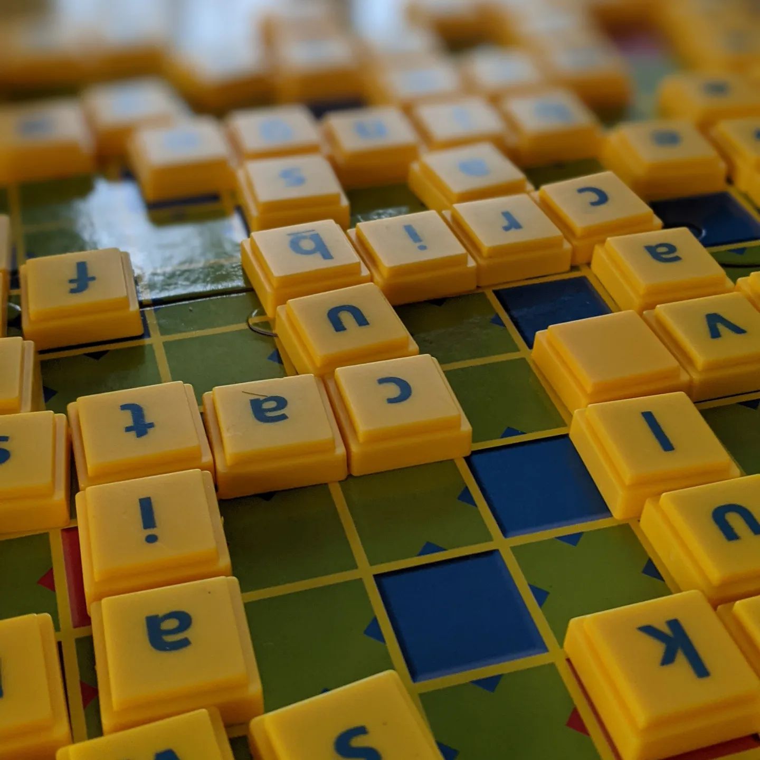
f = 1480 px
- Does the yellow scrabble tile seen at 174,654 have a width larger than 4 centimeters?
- Nope.
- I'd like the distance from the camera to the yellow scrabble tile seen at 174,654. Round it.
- About 17 centimeters.
